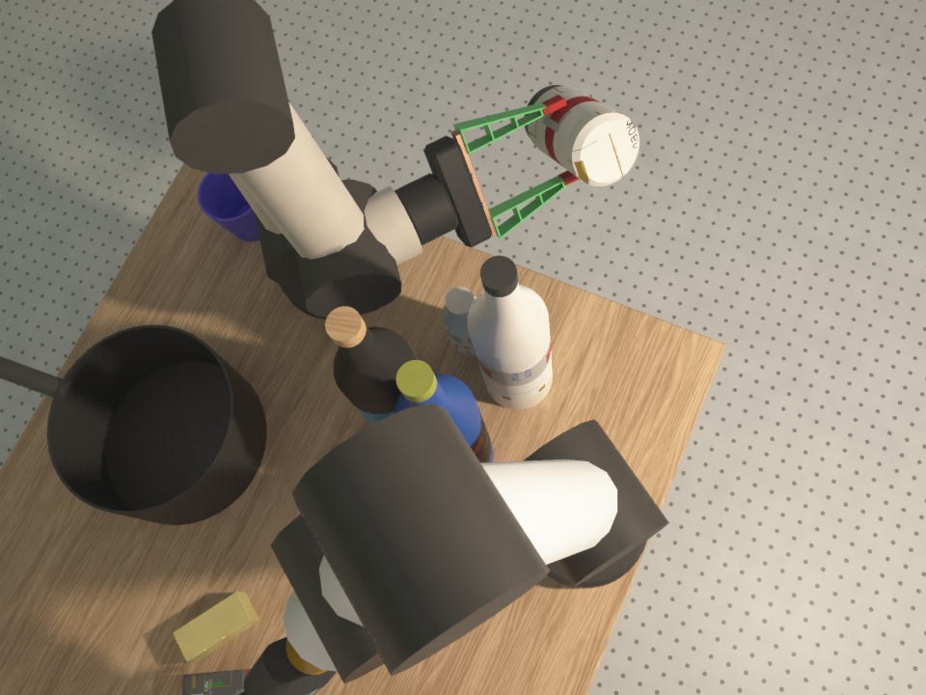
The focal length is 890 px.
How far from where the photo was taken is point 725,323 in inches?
64.70

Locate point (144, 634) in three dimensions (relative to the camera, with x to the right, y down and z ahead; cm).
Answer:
(-34.4, 31.0, 96.1)

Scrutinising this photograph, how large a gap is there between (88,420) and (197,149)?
43.4 centimetres

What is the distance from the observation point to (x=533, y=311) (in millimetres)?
797

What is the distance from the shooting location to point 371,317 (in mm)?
1047

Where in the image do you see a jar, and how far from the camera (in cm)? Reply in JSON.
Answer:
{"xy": [585, 136], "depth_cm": 85.3}

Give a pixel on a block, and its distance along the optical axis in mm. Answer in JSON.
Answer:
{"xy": [215, 626], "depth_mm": 927}

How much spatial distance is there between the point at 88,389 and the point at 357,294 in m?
0.341

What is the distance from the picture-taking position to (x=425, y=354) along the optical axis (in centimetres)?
102.4

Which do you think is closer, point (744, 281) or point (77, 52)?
point (744, 281)

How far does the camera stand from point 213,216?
101.9cm

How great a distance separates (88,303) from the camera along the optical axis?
1.807m

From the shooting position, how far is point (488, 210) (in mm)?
922

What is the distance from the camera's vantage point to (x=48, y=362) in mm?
1776

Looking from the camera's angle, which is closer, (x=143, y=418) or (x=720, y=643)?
(x=143, y=418)

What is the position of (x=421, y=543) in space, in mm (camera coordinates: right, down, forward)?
(-21, 98, 445)

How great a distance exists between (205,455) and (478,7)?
50.95 inches

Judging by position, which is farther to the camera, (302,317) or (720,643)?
(720,643)

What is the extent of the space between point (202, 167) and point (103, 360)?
34.9 cm
